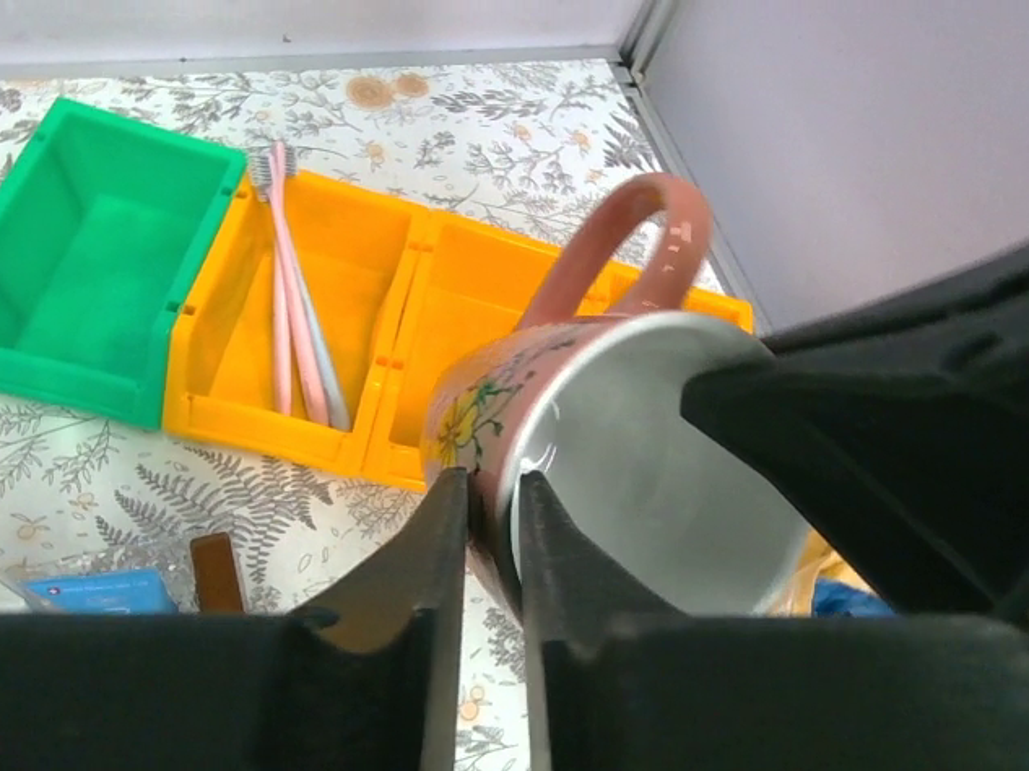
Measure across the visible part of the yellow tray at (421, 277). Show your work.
Actual size ~ 18.2 cm
Opposite edges: (314, 466), (392, 198)
Size in pixels = sqrt((392 - 314)**2 + (466 - 198)**2) = 279 px
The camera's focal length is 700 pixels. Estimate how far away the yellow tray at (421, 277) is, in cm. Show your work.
Distance from the camera = focal length * actual size / size in pixels = 700 * 18.2 / 279 = 45.7 cm
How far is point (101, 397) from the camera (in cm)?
40.2
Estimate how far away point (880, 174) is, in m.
0.54
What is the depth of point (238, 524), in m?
0.43
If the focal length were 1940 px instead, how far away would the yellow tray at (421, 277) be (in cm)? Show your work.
Distance from the camera = focal length * actual size / size in pixels = 1940 * 18.2 / 279 = 126.6 cm
